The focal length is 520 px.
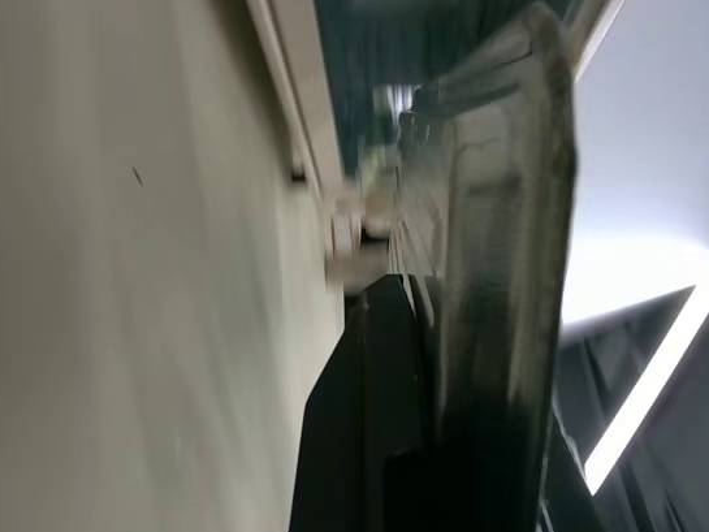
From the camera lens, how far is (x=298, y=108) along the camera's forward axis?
1.051 ft

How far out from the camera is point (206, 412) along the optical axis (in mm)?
195

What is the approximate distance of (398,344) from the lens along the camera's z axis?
0.227 ft

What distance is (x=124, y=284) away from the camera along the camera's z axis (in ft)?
0.475

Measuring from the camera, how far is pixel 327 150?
1.274ft

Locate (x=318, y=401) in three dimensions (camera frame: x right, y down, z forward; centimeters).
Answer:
(-0.5, 1.7, 6.7)

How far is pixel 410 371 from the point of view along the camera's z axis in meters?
0.066

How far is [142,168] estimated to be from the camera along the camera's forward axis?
0.156 meters

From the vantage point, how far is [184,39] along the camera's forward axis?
0.188m

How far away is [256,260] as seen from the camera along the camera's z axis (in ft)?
0.922
